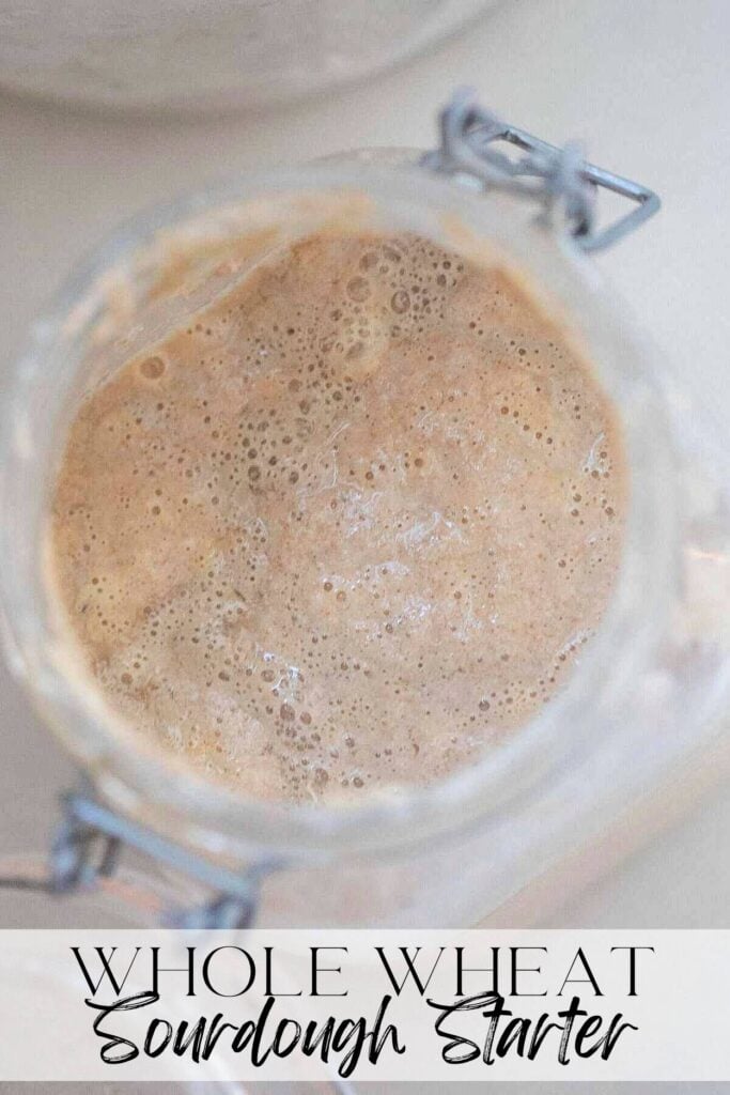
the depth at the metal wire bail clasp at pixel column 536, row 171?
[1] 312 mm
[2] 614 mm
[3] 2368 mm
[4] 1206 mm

[1] 312 mm

